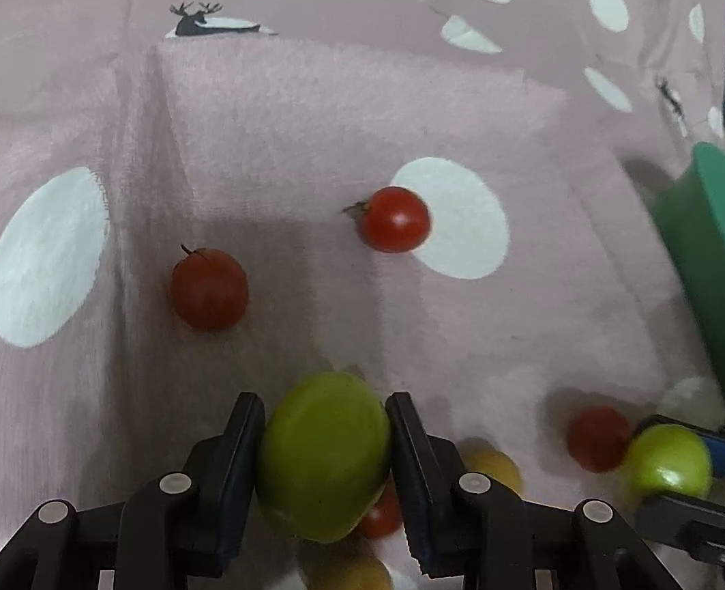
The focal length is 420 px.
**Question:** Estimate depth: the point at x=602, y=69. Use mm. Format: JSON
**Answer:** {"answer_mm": 387}

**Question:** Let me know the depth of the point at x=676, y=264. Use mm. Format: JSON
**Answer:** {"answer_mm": 203}

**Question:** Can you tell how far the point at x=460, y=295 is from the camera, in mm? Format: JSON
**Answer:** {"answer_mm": 185}

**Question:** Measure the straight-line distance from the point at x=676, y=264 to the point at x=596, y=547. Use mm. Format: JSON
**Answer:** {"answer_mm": 218}

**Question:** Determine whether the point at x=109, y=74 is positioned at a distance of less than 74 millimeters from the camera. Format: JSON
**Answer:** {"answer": false}

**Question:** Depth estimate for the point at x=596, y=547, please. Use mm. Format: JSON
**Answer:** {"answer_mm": 57}

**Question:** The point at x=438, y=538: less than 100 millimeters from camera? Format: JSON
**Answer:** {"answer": true}

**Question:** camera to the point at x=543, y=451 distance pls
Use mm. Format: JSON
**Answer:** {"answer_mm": 161}

